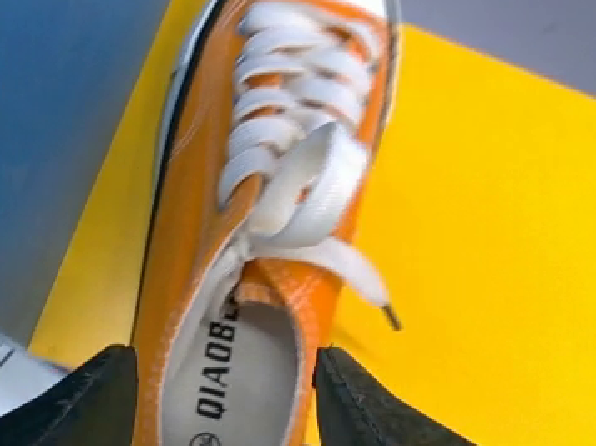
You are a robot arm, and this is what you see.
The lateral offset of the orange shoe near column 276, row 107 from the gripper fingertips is 14 millimetres right.
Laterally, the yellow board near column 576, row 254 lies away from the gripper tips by 151 millimetres right.
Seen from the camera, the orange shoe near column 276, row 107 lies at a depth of 199 millimetres.
